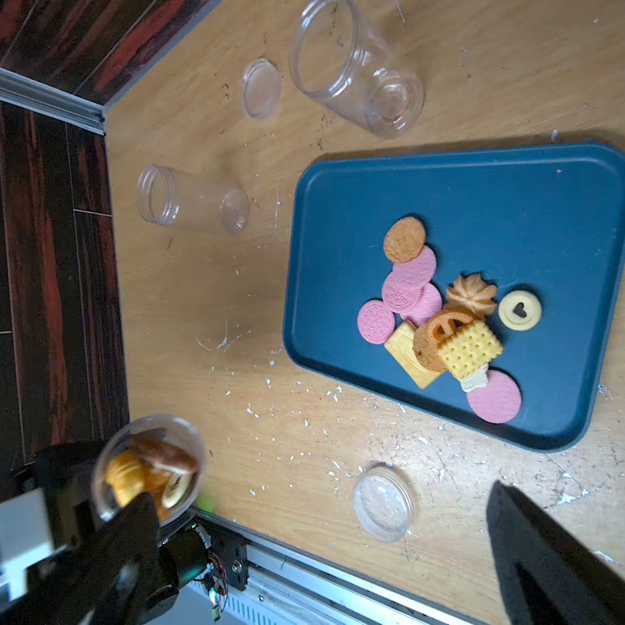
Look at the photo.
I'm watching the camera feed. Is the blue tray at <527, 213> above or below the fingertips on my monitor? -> above
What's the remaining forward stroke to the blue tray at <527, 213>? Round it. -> 0.22 m
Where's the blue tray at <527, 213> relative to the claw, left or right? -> right
